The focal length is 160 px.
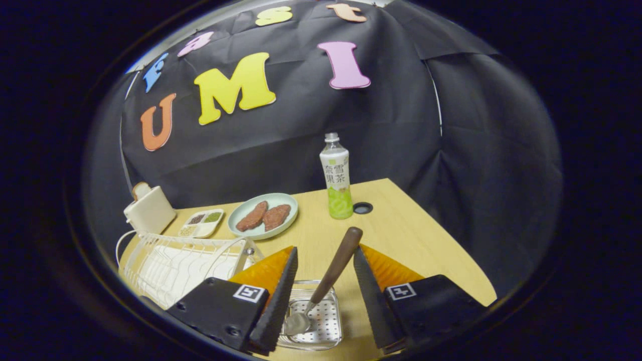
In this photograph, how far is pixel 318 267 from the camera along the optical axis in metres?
0.24

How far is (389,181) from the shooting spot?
0.54m

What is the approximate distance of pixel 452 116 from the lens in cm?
46.2

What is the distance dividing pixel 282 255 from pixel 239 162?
54.7 centimetres

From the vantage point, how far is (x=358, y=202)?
1.424ft

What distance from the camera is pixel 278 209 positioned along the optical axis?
408mm

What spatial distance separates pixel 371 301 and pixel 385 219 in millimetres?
295

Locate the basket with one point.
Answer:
(313, 316)

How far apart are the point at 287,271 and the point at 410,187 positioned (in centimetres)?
71.2

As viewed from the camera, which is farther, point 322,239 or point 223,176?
point 223,176

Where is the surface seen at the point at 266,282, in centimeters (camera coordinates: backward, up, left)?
(-8.0, -7.2, 3.8)

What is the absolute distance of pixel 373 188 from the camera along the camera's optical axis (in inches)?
19.85

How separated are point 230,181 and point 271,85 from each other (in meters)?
0.46

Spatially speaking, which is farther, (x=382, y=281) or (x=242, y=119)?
(x=242, y=119)

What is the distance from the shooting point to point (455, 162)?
20.79 inches

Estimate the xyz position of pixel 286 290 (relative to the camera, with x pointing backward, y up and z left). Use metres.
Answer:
(-0.084, -0.082, 0.027)

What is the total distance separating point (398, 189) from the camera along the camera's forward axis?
47.1 centimetres
